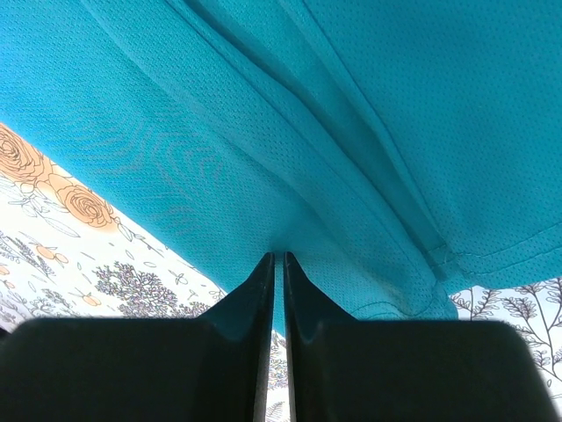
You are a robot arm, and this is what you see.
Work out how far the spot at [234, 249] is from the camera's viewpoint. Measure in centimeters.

15.2cm

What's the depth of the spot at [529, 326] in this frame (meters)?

0.151m

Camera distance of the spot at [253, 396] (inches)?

2.4in

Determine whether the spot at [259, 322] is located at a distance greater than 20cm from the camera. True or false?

false

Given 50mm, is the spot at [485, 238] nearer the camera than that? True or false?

false

